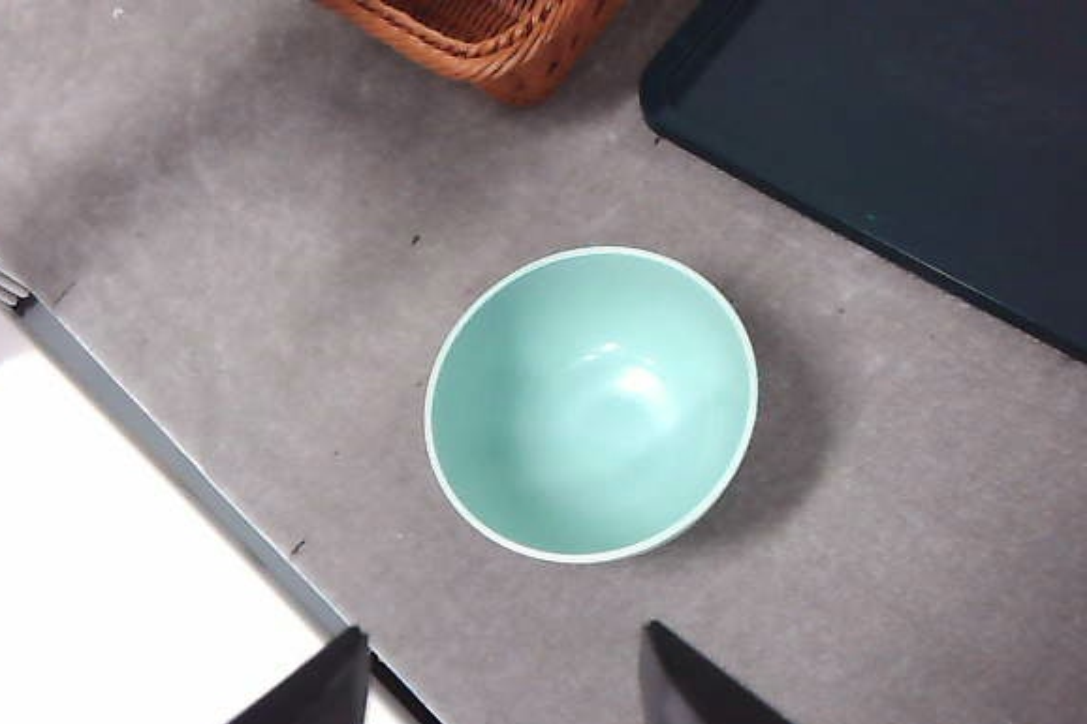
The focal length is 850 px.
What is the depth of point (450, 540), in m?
0.359
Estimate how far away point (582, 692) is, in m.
0.321
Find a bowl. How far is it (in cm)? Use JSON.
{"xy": [591, 412], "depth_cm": 35.7}
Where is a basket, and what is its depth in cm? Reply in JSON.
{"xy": [512, 47], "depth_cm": 35.3}
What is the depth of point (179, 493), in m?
0.410
